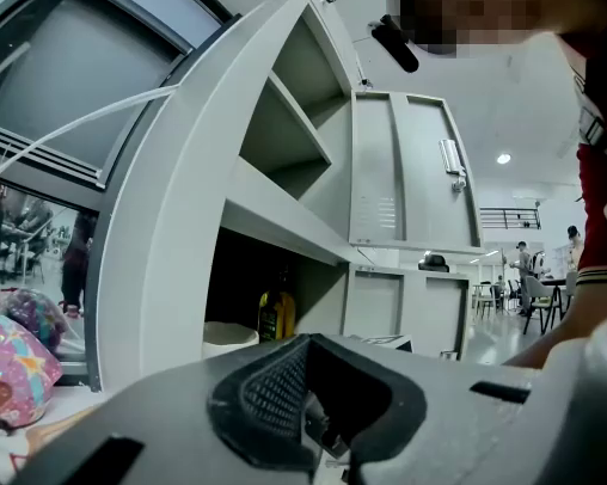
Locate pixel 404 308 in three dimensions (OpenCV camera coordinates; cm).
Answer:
(17.5, 11.4, 27.7)

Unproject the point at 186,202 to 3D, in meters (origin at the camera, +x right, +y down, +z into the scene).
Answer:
(-0.052, -0.018, 0.072)

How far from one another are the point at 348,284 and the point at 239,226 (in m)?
0.23

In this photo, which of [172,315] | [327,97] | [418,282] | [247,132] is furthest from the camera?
[327,97]

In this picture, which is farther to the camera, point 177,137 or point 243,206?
point 243,206

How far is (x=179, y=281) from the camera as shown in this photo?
2.67 inches

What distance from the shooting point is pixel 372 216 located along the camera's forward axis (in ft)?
1.06

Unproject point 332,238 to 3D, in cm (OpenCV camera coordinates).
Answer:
(3.8, -0.6, 23.3)

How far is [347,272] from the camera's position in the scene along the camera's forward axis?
0.31 m

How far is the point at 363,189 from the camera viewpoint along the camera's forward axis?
13.36 inches

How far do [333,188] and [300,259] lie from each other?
0.17 meters

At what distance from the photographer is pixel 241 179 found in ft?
0.34

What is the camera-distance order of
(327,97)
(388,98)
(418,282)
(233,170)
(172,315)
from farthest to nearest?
(327,97), (388,98), (418,282), (233,170), (172,315)

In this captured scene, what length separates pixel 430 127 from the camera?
340 mm

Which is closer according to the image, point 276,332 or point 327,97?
point 276,332

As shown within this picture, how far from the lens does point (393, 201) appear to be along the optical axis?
0.32 m

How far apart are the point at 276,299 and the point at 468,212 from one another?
39.9 cm

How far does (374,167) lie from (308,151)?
14.4cm

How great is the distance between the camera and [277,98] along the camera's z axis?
9.25 inches

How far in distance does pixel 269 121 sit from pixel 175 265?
0.32 meters

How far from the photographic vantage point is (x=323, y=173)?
1.286 ft

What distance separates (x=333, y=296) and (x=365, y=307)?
0.06 m

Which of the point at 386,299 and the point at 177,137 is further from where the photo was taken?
the point at 386,299
